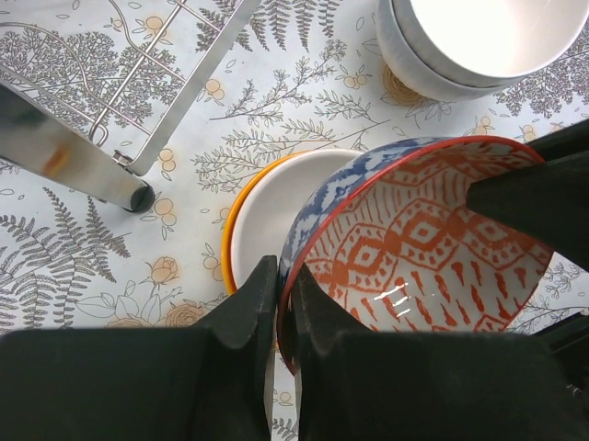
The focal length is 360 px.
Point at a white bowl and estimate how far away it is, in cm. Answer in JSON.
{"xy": [272, 204], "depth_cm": 21.6}
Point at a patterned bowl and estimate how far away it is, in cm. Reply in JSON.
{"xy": [387, 236], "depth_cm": 17.0}
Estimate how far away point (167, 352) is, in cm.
3.3
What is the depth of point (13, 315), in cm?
23.1
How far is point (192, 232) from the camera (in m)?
0.254
